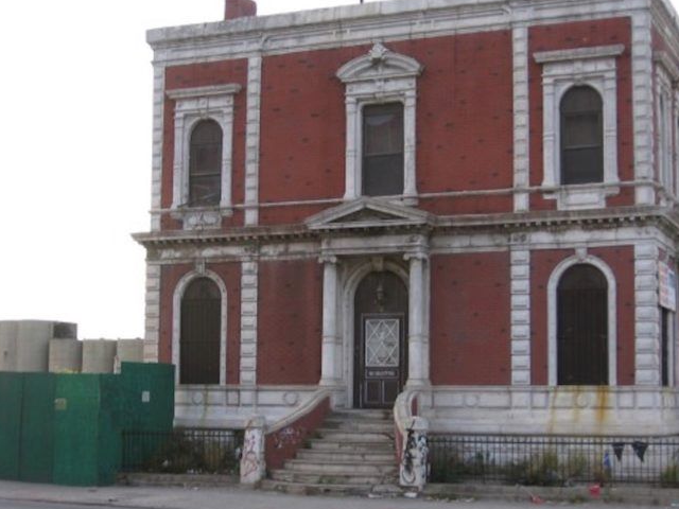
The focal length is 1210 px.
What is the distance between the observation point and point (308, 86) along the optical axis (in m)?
31.3

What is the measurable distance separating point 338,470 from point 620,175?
924 cm

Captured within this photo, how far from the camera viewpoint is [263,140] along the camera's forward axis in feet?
104

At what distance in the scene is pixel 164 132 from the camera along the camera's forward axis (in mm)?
32858

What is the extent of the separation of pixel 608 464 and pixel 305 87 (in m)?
12.3

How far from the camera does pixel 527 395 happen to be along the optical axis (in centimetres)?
2779

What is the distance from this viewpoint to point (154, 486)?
2702 cm

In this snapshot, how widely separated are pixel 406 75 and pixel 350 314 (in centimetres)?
608

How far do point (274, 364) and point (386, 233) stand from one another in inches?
182

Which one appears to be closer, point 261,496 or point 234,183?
point 261,496

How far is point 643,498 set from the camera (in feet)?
75.0

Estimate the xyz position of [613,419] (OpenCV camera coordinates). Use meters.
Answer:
(6.09, 3.66, 26.83)

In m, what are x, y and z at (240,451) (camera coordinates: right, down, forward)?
(-2.33, 4.63, 28.52)

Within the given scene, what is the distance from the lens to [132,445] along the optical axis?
2826cm

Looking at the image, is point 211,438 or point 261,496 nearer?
point 261,496

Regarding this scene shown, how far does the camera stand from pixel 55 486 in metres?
27.2

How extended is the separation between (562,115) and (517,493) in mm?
9515

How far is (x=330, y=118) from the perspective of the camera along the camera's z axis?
30.9 meters

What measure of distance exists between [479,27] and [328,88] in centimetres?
421

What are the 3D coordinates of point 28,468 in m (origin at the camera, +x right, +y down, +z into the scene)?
(-7.20, 4.94, 28.09)
